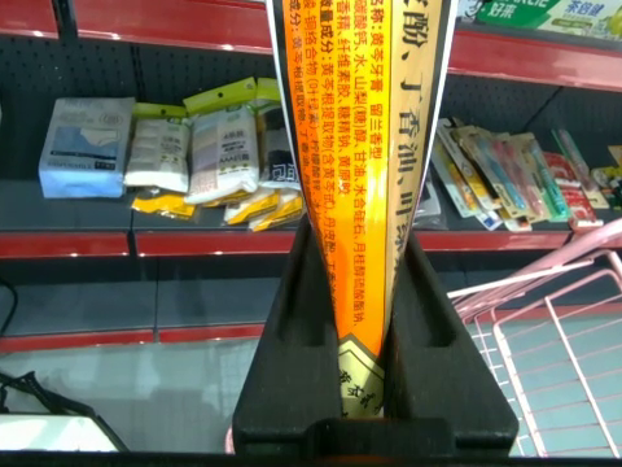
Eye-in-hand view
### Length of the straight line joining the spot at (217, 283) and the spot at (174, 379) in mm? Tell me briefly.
Measured point to point, the spot at (217, 283) and the spot at (174, 379) are 261 mm apart.

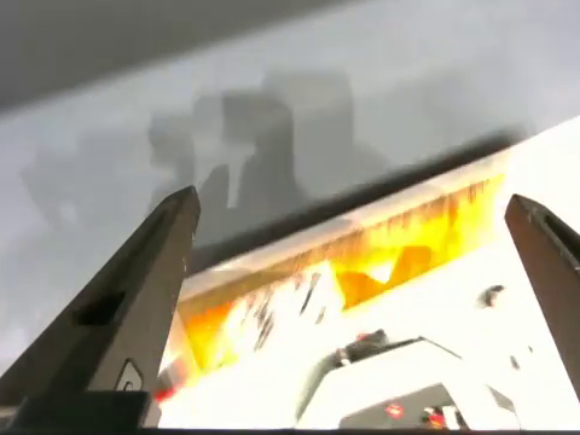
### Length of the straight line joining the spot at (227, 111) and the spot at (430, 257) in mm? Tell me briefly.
Measured point to point, the spot at (227, 111) and the spot at (430, 257) are 119 mm apart.

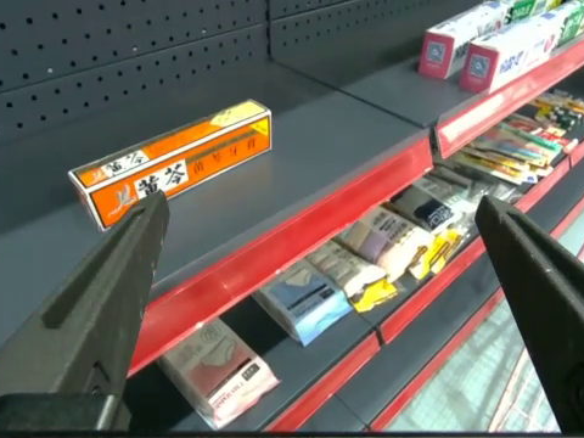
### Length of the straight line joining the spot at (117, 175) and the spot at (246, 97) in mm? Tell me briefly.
Measured point to point, the spot at (117, 175) and the spot at (246, 97) are 257 mm apart.

